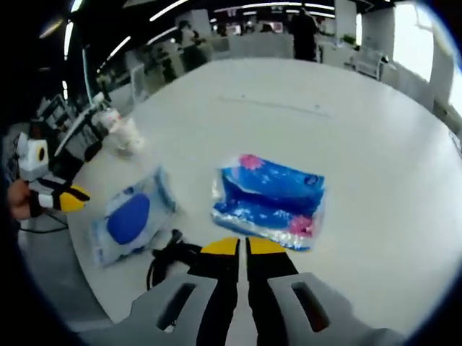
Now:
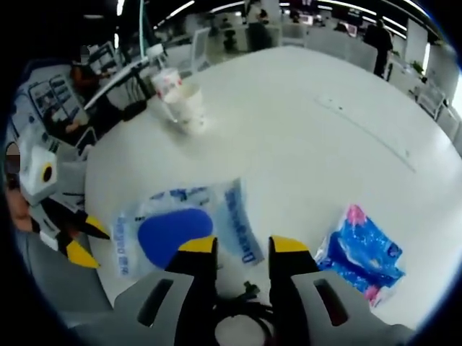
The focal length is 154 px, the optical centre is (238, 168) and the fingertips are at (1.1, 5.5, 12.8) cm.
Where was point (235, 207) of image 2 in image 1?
[159, 182]
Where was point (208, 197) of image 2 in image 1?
[144, 183]
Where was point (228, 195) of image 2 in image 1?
[155, 177]
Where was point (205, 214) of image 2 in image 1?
[144, 195]
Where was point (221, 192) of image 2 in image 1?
[152, 176]
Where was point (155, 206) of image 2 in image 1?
[115, 204]
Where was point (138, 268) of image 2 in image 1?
[111, 254]
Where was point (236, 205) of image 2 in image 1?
[159, 180]
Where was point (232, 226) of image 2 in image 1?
[159, 195]
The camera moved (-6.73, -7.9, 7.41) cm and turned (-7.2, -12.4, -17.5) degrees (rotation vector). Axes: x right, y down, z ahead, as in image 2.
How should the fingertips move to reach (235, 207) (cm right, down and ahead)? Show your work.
Same point in image 1: (159, 182)
Lens distortion: small
Without the rotation = (159, 182) rotated by (7.2, 12.4, 17.5) degrees = (199, 145)
Disparity in y = 145 - 207 = -62 px
Pixels from centre = 145 - 168 = -23 px
Depth = (focal length * move down - pixels from centre * move ahead) / disparity = (154 * (-7.9) - (-23) * 7.41) / (-62) = (-1216.6 - (-170.43)) / (-62) = -1046.17 / (-62) = 16.9 cm
Right of the camera = (x - centre x) * depth / focal length = (235 - 238) * 16.9 / 154 = -0.3 cm
Down from the camera = (y - centre y) * depth / focal length = (207 - 168) * 16.9 / 154 = 4.3 cm
From the fingertips = (right, down, depth) - fingertips = (-0.3, 4.3, 16.9) - (1.1, 5.5, 12.8) = (-1.4, -1.2, 4.1) cm
If I closed now, would that point be between the fingertips? no
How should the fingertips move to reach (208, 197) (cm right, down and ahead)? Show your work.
Same point in image 1: (144, 183)
Lens distortion: noticeable, but triangulation still works here
Without the rotation = (144, 183) rotated by (7.2, 12.4, 17.5) degrees = (187, 142)
Disparity in y = 142 - 197 = -55 px
Pixels from centre = 142 - 168 = -26 px
Depth = (focal length * move down - pixels from centre * move ahead) / disparity = (154 * (-7.9) - (-26) * 7.41) / (-55) = (-1216.6 - (-192.66)) / (-55) = -1023.94 / (-55) = 18.6 cm
Right of the camera = (x - centre x) * depth / focal length = (208 - 238) * 18.6 / 154 = -3.6 cm
Down from the camera = (y - centre y) * depth / focal length = (197 - 168) * 18.6 / 154 = 3.5 cm
From the fingertips = (right, down, depth) - fingertips = (-3.6, 3.5, 18.6) - (1.1, 5.5, 12.8) = (-4.7, -2.0, 5.8) cm
If I closed now, would that point be between the fingertips? no
